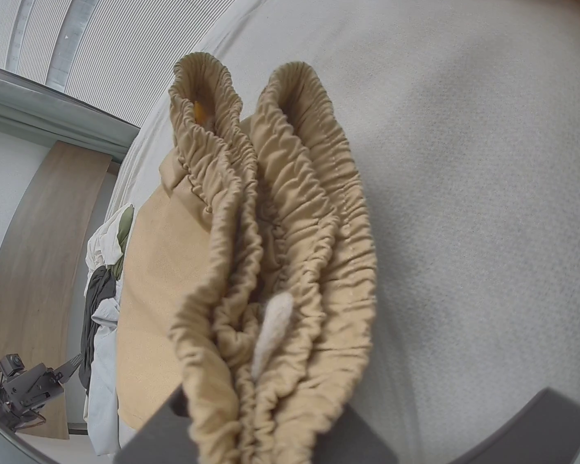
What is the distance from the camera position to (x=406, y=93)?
0.077m

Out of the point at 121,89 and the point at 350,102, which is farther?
the point at 121,89

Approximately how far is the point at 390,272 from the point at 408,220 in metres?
0.019

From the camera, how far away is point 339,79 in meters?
0.105

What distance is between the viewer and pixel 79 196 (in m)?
0.767

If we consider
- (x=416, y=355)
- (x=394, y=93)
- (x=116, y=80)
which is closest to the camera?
(x=416, y=355)

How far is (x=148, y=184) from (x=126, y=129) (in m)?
1.004

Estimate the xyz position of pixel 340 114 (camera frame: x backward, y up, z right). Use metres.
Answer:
(-0.100, 0.059, 0.027)

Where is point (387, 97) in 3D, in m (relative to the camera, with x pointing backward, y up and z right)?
(-0.084, 0.060, 0.046)

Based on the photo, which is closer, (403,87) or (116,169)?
(403,87)

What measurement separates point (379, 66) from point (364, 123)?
3.6 cm

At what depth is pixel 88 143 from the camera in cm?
83.4

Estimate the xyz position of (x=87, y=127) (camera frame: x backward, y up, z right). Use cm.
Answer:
(-77.1, 58.8, -110.1)

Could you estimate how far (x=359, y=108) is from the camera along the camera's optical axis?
0.092m

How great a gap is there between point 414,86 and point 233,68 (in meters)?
0.242

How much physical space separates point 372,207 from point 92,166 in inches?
57.64

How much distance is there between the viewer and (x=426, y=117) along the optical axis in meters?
0.071

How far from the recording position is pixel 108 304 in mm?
296

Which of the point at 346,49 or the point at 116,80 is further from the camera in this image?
the point at 116,80

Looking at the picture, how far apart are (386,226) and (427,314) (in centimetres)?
3.3

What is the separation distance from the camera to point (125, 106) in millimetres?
872

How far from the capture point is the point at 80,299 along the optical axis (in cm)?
61.3

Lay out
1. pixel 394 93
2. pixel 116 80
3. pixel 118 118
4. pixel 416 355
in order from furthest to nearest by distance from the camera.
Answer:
pixel 118 118 > pixel 116 80 > pixel 394 93 > pixel 416 355
